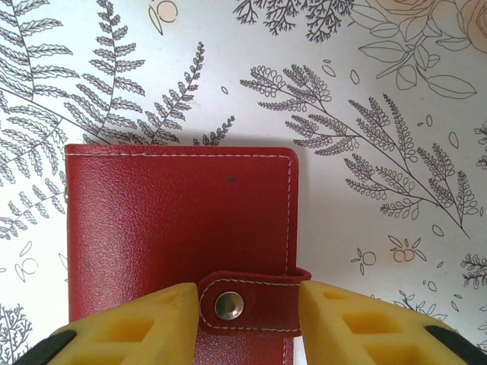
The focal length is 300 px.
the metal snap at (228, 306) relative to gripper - Left 0.006 m, down 0.001 m, back 0.004 m.
